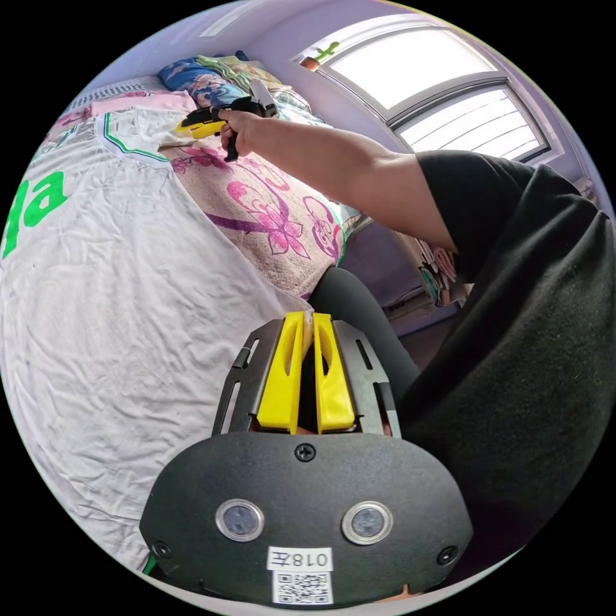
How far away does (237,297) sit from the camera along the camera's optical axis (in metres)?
0.232

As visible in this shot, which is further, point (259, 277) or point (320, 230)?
point (320, 230)

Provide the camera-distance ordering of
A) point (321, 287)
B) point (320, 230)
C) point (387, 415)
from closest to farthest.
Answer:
point (387, 415), point (321, 287), point (320, 230)

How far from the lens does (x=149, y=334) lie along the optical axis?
0.414 feet

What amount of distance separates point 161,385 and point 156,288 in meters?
0.097

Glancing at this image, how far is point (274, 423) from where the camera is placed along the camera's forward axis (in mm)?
60

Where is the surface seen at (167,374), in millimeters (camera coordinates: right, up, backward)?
(-132, -55, -130)

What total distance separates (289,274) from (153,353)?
252 millimetres

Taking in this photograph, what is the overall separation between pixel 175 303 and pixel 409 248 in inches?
36.60

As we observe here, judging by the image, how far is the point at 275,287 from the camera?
295 mm

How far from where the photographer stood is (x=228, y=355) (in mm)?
207

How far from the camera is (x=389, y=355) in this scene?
10.76 inches

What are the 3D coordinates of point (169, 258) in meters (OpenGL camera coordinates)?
(-0.165, 0.066, -0.167)

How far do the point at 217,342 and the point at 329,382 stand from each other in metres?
0.169

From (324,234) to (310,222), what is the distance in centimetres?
6.3

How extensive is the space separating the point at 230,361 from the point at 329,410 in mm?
179

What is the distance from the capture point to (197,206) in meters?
0.224

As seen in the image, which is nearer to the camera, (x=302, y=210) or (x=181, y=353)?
(x=181, y=353)

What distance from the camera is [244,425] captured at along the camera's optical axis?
0.190 ft

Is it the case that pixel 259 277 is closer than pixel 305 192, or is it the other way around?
pixel 259 277

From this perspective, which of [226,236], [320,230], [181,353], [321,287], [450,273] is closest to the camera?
[181,353]

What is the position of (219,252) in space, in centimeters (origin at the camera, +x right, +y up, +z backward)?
(-12.6, 8.6, -22.5)

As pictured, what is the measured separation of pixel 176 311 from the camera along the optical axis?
159 millimetres
